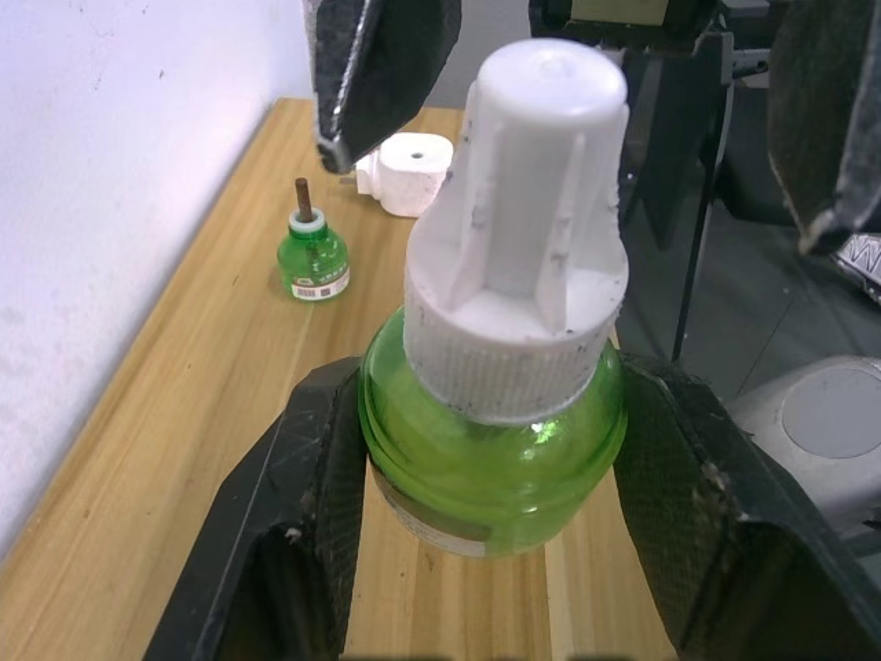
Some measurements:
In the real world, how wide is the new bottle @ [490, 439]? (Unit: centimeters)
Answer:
Probably around 2.5 centimeters.
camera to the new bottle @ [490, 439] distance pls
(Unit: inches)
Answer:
About 2.8 inches from the camera.
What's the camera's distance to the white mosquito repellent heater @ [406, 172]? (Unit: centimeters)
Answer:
39.1 centimeters.
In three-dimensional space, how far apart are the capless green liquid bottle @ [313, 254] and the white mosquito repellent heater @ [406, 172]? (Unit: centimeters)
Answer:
10.1 centimeters or so.
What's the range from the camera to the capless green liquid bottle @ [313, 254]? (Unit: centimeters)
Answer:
It's about 33.5 centimeters away.
